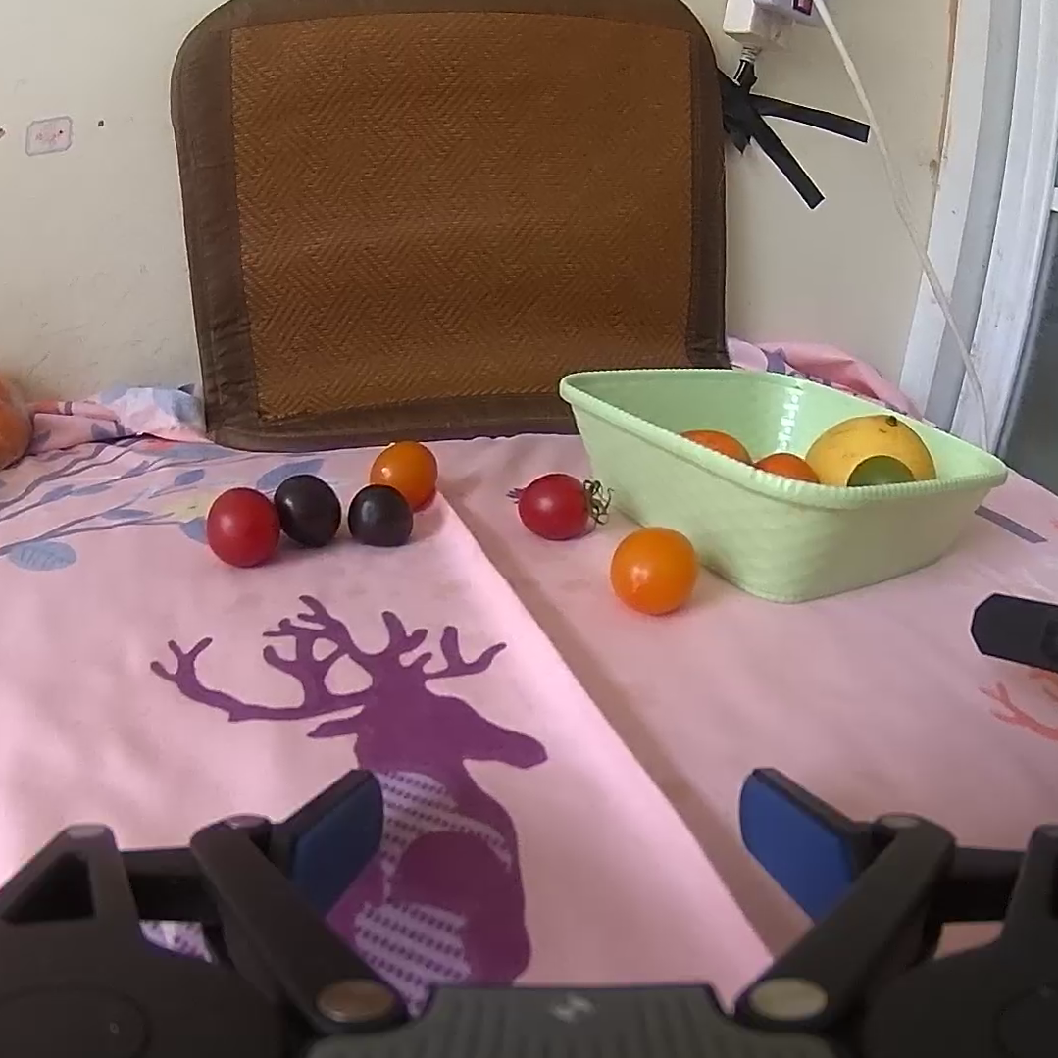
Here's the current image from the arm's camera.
further back: the orange tomato at [654, 571] or the woven brown mat ... the woven brown mat
further back: the red tomato at [556, 504] or the pink deer-print cloth ... the red tomato
gripper opening for the orange tomato at [654, 571] ... 30 mm
the red tomato at [556, 504] - width ... 36 mm
